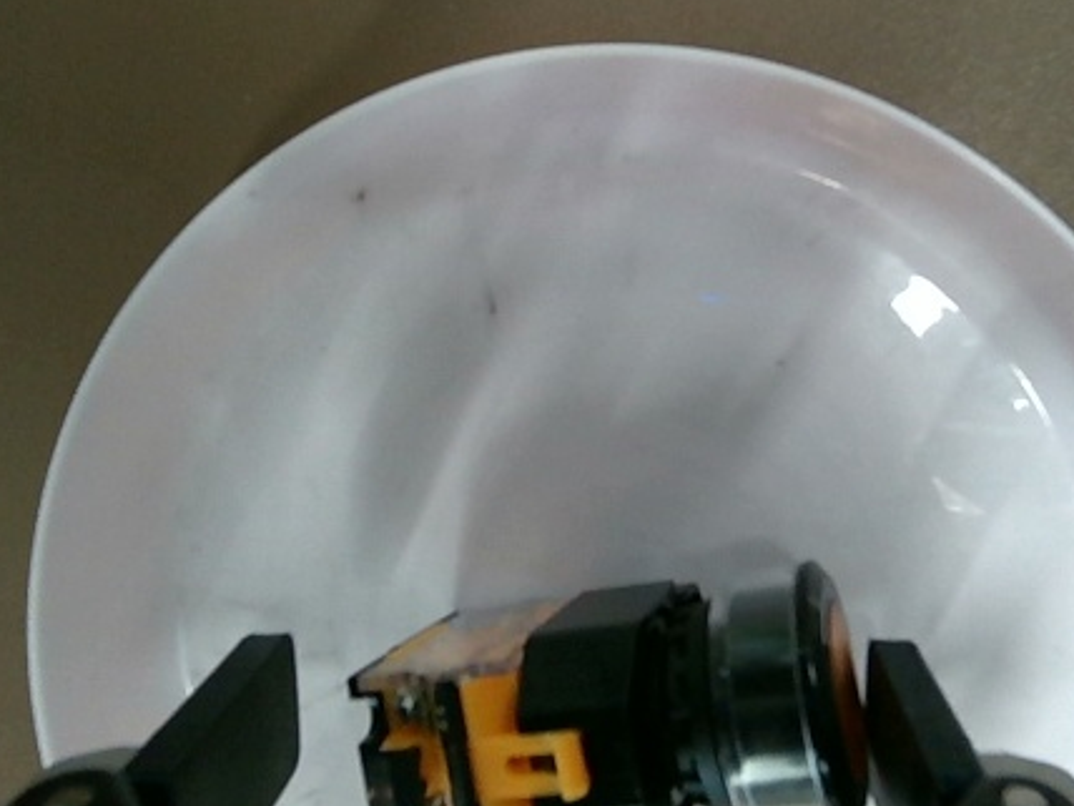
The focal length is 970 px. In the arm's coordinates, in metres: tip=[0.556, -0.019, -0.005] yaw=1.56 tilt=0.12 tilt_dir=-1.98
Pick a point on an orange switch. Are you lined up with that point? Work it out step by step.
Orange switch: pixel (628, 719)
Going straight down, the gripper lands at: (592, 664)
Error right in the image ≈ 0.011 m
Error up in the image ≈ 0.006 m, ignoring height (the point only appears below the landing spot because of the viewpoint)
Image right, in the arm's axes = (cos(yaw), sin(yaw)) = (cos(1.56), sin(1.56)) = (0.011, 1.000)
Image up, in the arm's axes = (-sin(yaw), cos(yaw)) = (-1.000, 0.011)
Move = error right * image right + error up * image up = 0.011 * (0.011, 1.000) + 0.006 * (-1.000, 0.011) = (-0.006, 0.011) m
Target = tip + move = (0.556, -0.019) + (-0.006, 0.011) = (0.550, -0.008) m
Distance to move = sqrt((-0.006)^2 + 0.011^2) = 0.013 m
Lined up (within 0.02 m)? 0.013 < 0.02, so yes
